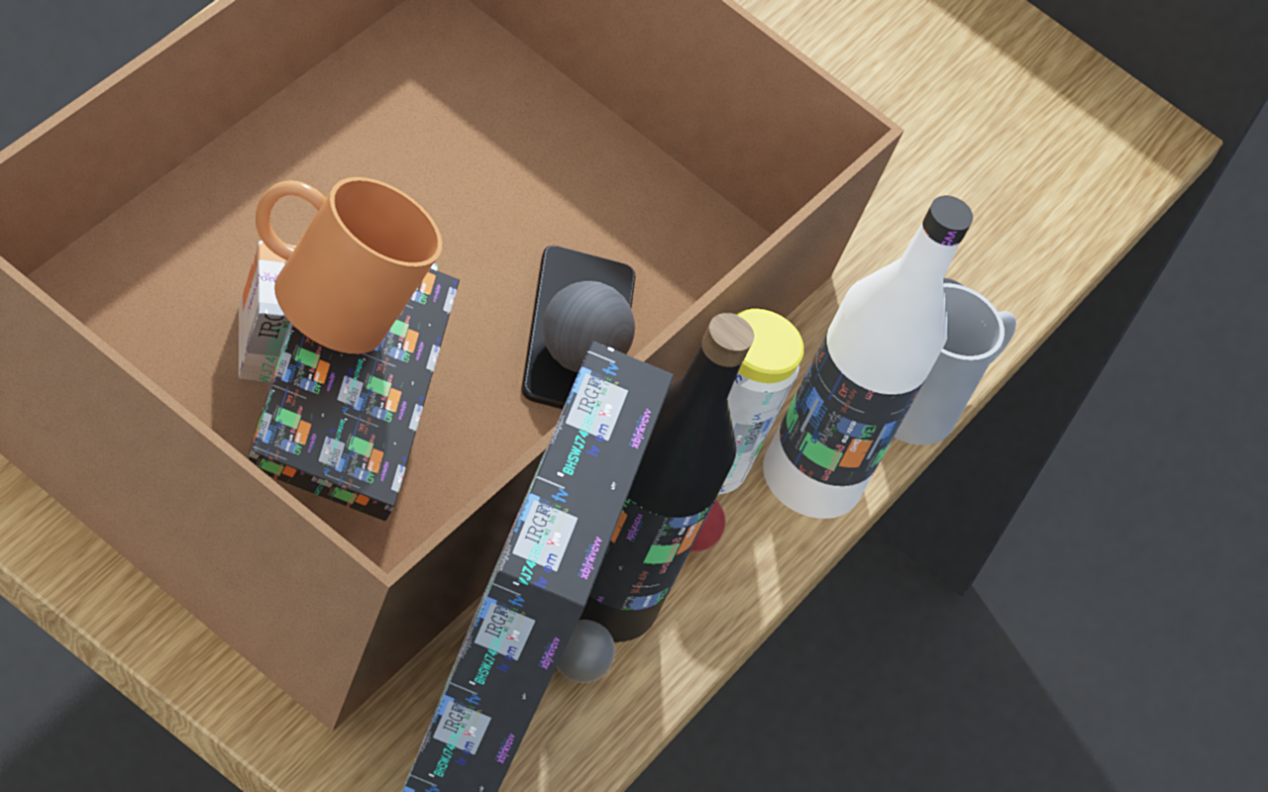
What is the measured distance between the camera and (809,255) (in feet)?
8.698

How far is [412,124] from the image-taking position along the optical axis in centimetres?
273.7

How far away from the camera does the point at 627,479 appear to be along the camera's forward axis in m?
2.178

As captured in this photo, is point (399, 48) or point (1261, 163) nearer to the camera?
point (399, 48)

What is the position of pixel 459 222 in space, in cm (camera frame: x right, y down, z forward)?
(-13.0, -12.9, 269.0)

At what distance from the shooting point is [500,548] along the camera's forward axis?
2.448 meters

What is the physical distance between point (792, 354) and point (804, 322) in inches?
8.93

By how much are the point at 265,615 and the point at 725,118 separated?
59.6 cm

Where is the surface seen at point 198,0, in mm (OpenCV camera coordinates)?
(-441, -401, 3674)

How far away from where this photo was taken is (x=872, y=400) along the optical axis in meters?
2.509

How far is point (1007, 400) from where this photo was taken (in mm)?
3290

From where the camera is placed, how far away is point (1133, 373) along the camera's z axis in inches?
146.29

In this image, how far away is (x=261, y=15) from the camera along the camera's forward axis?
8.497 ft

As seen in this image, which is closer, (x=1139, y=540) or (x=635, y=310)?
(x=635, y=310)

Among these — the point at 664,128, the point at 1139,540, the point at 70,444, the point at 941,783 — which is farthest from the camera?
the point at 1139,540

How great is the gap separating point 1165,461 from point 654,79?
1.082m

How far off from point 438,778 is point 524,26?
2.463 feet
